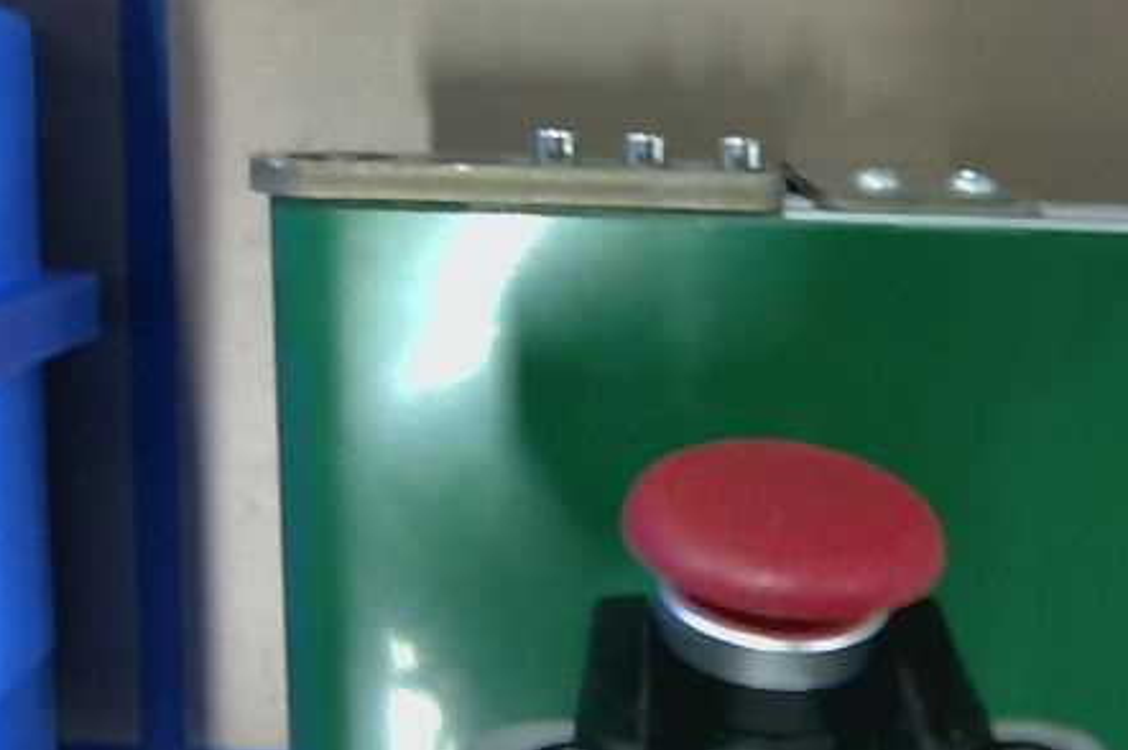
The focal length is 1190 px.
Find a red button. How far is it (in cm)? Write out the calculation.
Pixel: (782, 534)
Endpoints: (629, 497), (936, 574)
Size in the image = √((936 − 629)² + (574 − 497)²) = 317 px
Actual size ≈ 3.9 cm
Distance = focal length × actual size / size in the image = 1190 × 3.9 / 317 = 14.6 cm
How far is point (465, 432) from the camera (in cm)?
20.3
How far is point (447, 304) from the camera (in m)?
0.199
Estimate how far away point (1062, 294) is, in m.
0.203
